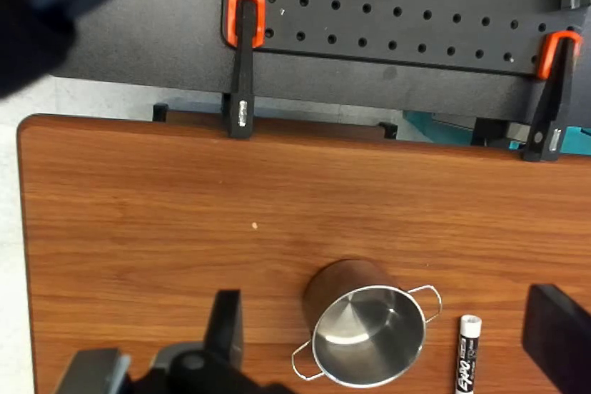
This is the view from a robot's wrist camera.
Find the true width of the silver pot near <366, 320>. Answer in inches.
about 4 inches
